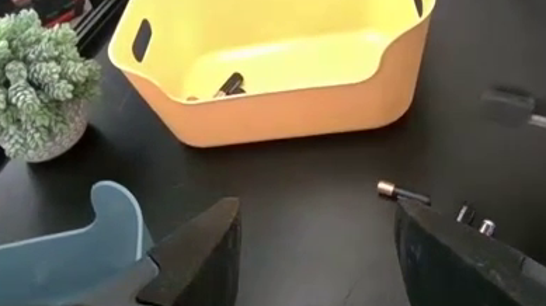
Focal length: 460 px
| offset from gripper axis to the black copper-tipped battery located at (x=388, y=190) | 8.4 centimetres right, then 11.6 centimetres down |
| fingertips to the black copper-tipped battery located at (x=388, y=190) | 29.7 centimetres |
